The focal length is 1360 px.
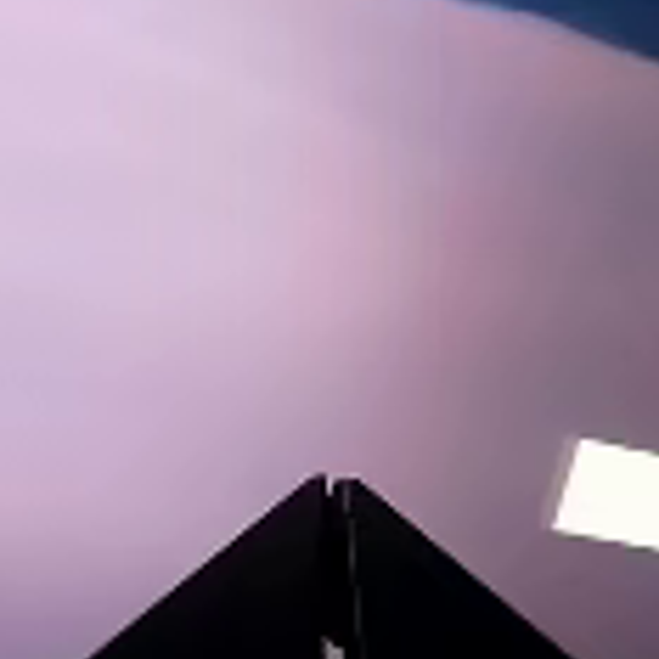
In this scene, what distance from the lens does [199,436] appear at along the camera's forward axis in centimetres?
42.7

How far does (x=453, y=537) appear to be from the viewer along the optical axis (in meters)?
0.468

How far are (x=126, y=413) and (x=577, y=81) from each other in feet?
0.596

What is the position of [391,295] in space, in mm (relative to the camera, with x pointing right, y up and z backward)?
(20, 11, -439)

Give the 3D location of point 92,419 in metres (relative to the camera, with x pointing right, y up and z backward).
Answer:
(-0.072, -0.028, -0.414)

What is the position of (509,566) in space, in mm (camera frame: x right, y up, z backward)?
(63, -83, -479)

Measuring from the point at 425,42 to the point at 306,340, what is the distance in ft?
0.332

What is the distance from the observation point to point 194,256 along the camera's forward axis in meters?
0.412

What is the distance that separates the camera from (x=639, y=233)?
46.6 centimetres

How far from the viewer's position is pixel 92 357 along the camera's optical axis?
40.9 cm

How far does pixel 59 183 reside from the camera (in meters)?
0.393

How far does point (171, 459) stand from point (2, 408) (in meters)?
0.056

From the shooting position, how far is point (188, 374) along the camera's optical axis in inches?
16.57

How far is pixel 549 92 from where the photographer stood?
1.448ft

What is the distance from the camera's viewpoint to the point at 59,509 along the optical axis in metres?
0.417

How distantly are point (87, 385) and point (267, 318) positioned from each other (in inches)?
2.35

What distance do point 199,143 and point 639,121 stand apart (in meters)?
0.153

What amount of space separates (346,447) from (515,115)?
0.399 ft
